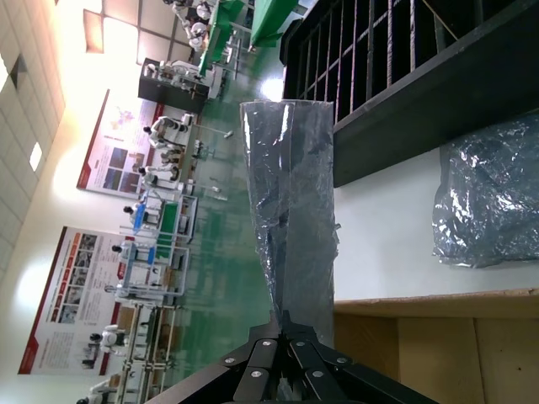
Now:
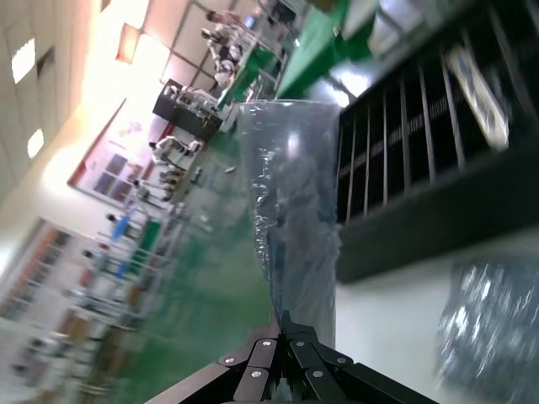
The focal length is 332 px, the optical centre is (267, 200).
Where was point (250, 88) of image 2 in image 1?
[228, 46]
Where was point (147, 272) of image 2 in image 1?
[176, 252]
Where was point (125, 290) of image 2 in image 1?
[161, 274]
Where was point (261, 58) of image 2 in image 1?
[230, 10]
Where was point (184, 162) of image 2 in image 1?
[181, 137]
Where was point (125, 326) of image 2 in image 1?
[169, 306]
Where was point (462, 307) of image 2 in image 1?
[453, 188]
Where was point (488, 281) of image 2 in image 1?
[473, 156]
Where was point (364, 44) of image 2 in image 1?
out of view
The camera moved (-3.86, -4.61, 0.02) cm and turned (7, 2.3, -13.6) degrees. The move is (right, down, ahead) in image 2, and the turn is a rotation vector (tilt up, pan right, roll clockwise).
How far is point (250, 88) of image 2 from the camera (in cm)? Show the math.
In image 1: (228, 46)
Lens distortion: small
With the camera's turn undone = (228, 46) rotated by (-7, -2.3, 13.6) degrees = (248, 86)
Shift in x = 248 − 250 = -2 px, too small to triangulate
Estimated depth ≈ 511.3 cm
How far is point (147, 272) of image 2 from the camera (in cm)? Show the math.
In image 1: (176, 252)
Lens distortion: small
With the camera's turn undone = (176, 252) rotated by (-7, -2.3, 13.6) degrees = (144, 270)
Shift in x = 144 − 147 = -3 px, too small to triangulate
Estimated depth ≈ 507.8 cm
